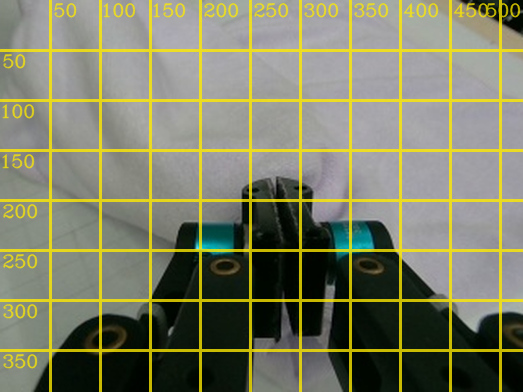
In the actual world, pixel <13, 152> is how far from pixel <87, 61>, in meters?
0.096

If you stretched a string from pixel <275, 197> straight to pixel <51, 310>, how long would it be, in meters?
0.143

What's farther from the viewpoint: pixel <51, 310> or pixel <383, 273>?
pixel <51, 310>

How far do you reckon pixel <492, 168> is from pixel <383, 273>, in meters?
0.234

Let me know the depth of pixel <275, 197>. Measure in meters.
0.114

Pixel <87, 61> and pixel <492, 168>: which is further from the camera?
pixel <492, 168>

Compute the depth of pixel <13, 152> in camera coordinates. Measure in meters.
0.222

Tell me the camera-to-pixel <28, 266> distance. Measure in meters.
0.189

